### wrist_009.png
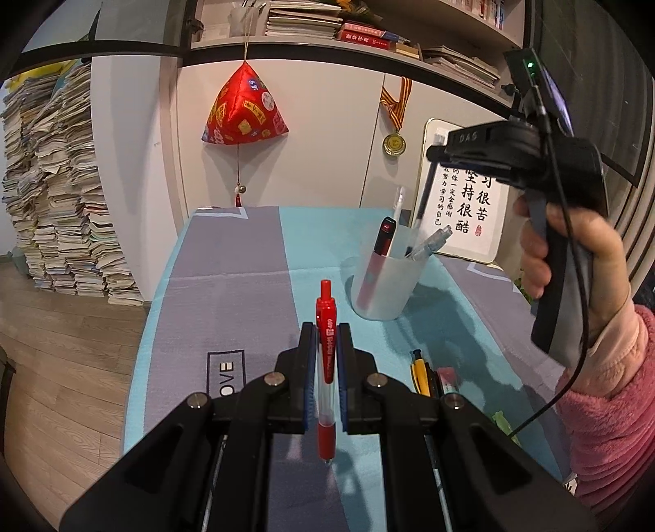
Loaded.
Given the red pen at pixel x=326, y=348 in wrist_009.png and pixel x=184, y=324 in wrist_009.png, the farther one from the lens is pixel x=184, y=324 in wrist_009.png.
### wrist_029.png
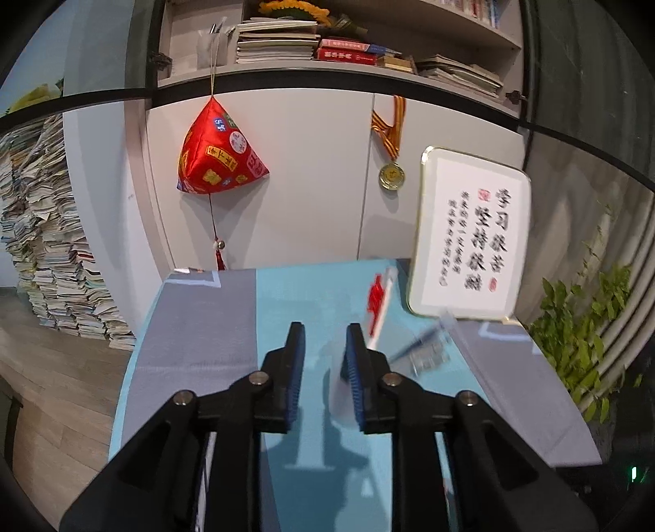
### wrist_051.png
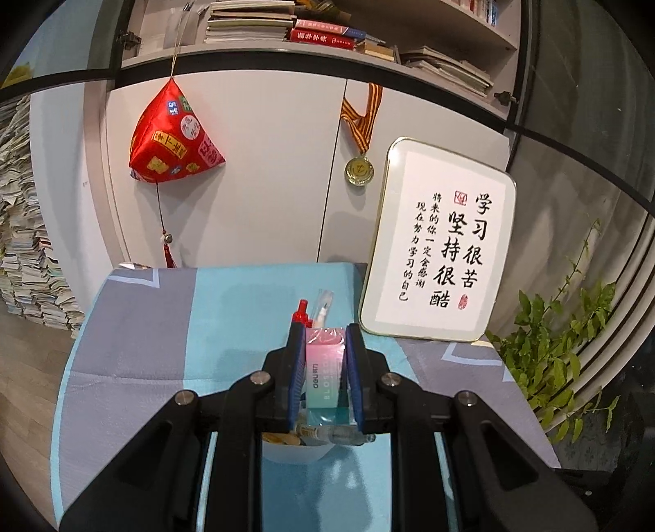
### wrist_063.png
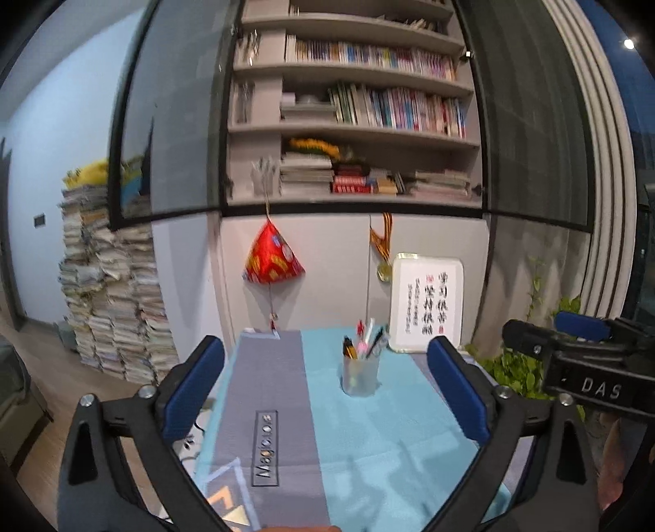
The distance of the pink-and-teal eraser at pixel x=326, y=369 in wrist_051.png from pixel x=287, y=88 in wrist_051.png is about 48.0 centimetres.
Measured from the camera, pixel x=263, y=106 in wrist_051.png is 39.4 centimetres away.
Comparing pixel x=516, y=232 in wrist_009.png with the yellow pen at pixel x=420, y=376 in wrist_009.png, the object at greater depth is pixel x=516, y=232 in wrist_009.png.
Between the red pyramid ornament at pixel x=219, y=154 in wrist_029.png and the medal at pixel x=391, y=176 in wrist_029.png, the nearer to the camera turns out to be the red pyramid ornament.
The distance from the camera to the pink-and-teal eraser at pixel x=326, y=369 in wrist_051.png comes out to 10.5 centimetres.
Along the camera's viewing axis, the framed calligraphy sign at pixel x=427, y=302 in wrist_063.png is 58.3 centimetres out.
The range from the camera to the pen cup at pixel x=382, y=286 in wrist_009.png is 25.2 centimetres.
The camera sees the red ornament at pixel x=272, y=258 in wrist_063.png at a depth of 70.5 centimetres.
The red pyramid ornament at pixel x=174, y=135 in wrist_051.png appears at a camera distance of 29.6 centimetres.
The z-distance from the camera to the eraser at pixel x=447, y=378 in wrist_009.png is 22.3 centimetres.
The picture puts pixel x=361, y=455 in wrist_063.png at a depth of 30.0 centimetres.
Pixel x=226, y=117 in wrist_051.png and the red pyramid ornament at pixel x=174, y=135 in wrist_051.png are 13.1 centimetres apart.
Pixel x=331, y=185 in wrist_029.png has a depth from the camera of 55.9 centimetres.
